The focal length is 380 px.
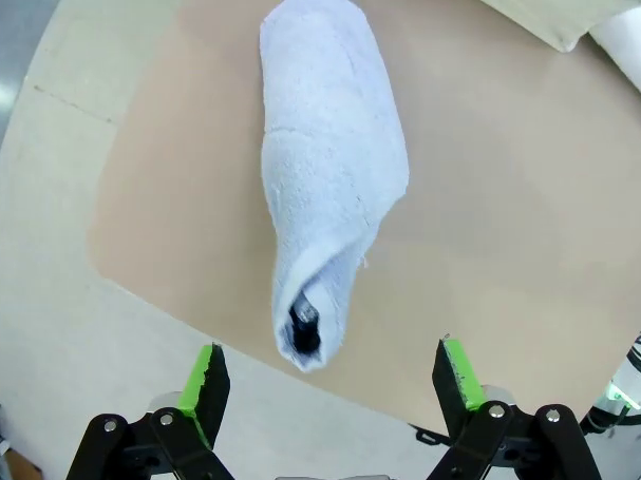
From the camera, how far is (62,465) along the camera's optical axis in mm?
1447

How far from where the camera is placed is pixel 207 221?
0.31m

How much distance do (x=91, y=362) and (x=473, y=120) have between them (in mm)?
1585

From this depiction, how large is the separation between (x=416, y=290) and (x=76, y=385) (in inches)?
64.22

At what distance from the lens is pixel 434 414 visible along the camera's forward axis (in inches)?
13.73

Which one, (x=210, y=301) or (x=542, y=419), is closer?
(x=542, y=419)

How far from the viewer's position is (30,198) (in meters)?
1.18

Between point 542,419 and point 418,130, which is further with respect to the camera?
point 418,130

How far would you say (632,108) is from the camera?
283 millimetres

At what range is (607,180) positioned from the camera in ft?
0.98

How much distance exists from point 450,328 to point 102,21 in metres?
1.44

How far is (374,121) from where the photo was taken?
211mm

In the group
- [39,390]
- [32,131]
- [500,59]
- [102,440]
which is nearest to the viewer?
[102,440]

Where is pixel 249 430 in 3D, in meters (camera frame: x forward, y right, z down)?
(1.389, -0.285, 0.766)

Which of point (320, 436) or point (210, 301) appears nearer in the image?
point (210, 301)

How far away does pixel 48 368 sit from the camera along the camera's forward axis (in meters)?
1.32

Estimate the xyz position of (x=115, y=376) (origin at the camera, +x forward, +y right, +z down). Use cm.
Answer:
(131.7, -82.3, 54.2)

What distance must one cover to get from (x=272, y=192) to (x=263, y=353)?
21.2cm

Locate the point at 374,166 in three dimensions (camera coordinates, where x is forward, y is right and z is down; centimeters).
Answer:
(18.3, 2.6, -3.6)

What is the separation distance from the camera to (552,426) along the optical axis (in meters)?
0.08

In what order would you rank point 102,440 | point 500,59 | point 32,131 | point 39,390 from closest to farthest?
1. point 102,440
2. point 500,59
3. point 32,131
4. point 39,390

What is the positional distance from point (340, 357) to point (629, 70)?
1.298ft

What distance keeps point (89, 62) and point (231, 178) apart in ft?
4.03
